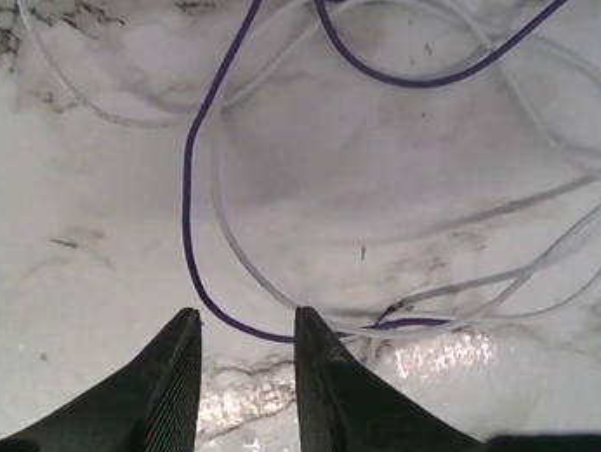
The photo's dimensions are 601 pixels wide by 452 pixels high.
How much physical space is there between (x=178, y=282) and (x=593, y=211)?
10.7 centimetres

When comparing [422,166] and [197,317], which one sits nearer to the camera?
[197,317]

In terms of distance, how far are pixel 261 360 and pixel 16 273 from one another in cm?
7.0

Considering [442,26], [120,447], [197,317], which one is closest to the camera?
[120,447]

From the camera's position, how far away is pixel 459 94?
16.7 cm

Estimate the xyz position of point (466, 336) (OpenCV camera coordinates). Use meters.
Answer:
(0.044, 0.030, 0.186)

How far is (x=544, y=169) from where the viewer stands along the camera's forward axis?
173mm

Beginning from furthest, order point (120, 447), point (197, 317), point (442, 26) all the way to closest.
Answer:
point (442, 26), point (197, 317), point (120, 447)

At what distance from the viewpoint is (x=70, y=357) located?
0.609ft

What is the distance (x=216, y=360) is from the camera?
0.187 m

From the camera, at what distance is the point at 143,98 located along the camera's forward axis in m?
0.166

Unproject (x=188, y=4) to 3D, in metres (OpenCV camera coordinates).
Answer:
(-0.027, -0.052, 0.160)

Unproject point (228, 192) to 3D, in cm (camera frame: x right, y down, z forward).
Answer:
(-1.9, -0.9, 17.3)

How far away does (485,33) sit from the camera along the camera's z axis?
0.534 ft

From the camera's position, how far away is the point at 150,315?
0.599 feet

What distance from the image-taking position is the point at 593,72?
0.166m

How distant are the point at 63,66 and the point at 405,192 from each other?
9.0 centimetres

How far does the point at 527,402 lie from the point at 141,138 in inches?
4.98

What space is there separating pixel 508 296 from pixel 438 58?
65mm

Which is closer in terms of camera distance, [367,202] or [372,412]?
[372,412]

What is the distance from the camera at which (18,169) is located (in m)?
0.170

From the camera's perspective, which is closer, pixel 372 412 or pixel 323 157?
pixel 372 412

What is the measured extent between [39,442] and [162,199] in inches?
4.10
